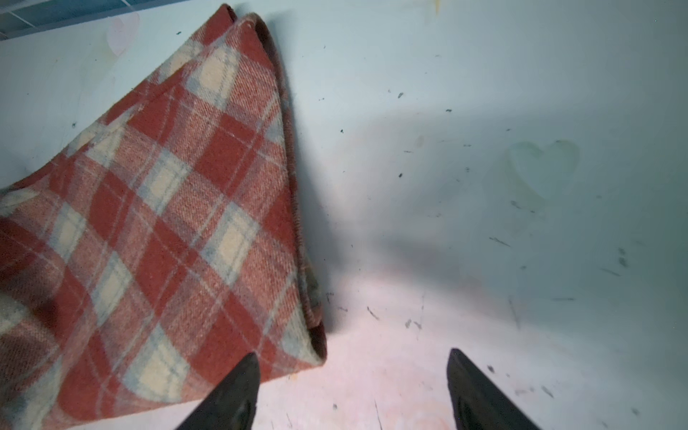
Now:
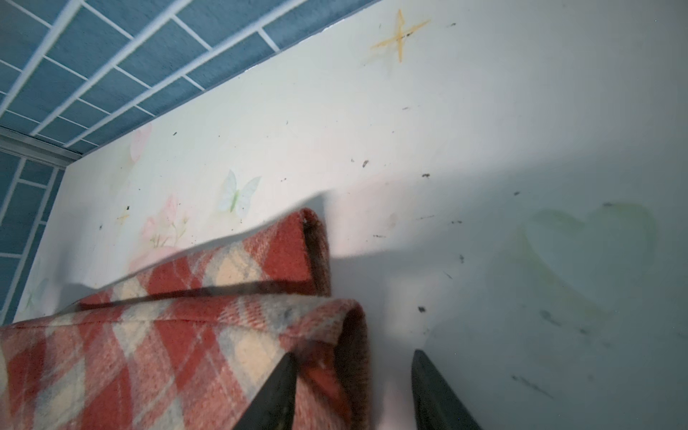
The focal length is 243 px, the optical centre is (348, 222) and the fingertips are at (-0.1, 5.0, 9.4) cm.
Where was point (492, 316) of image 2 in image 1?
[483, 203]
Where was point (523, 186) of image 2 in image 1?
[513, 125]
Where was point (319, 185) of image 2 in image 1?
[358, 109]
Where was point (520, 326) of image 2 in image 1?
[498, 209]
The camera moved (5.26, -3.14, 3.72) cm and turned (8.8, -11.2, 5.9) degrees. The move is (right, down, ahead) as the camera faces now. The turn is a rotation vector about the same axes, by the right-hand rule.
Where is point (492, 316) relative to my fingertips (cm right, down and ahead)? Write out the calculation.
In image 1: (483, 203)
Lens distortion: small, but non-square pixels can throw off triangulation
Depth by eye ≈ 9.0 cm
Right of the camera ≈ 5.3 cm
Down from the camera ≈ 3.3 cm
Offset = (right, down, depth) - fingertips = (5.3, 3.3, 9.0) - (-0.1, 5.0, 9.4) = (5.4, -1.7, -0.4) cm
Would the fingertips close on that exact spot? no
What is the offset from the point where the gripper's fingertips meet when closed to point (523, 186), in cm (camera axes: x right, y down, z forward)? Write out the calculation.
In image 1: (513, 125)
Lens distortion: small, but non-square pixels can throw off triangulation
Depth by eye ≈ 9.5 cm
Right of the camera = (x - centre x) × depth / focal length = (523 - 348) × 9.5 / 243 = 6.8 cm
Down from the camera = (y - centre y) × depth / focal length = (186 - 222) × 9.5 / 243 = -1.4 cm
Offset = (right, down, depth) - fingertips = (6.8, -1.4, 9.5) - (-0.1, 5.0, 9.4) = (6.9, -6.4, 0.1) cm
Would the fingertips close on that exact spot? no
